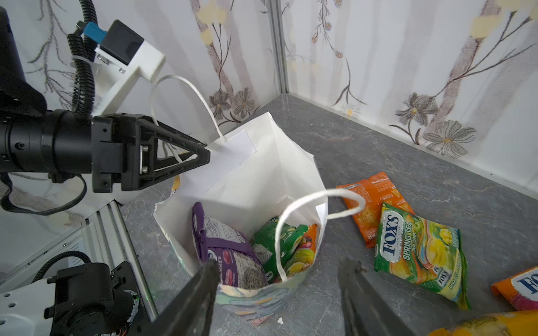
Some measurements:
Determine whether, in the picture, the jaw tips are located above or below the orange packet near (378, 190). In the picture, the jaw tips are below the orange packet near (378, 190).
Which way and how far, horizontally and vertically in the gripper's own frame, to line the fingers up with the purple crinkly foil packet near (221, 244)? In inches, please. It's 2.8 in left and 4.7 in down in the gripper's frame.
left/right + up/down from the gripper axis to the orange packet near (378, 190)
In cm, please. In the gripper frame, pointing the fingers straight at the orange packet near (378, 190) calls for a shift of 24.0 cm right and 16.8 cm down.
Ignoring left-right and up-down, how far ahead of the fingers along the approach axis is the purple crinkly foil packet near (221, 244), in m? Something like 0.119 m.
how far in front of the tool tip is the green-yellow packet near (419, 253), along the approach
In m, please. Around 0.174 m forward.
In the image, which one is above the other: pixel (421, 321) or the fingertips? The fingertips appear above pixel (421, 321) in the image.
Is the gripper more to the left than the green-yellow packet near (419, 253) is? Yes
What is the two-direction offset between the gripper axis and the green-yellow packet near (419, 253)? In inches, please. Aligning the claw with the green-yellow packet near (419, 253) in the gripper frame takes 10.4 in right and 8.3 in down.
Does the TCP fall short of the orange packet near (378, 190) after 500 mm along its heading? No
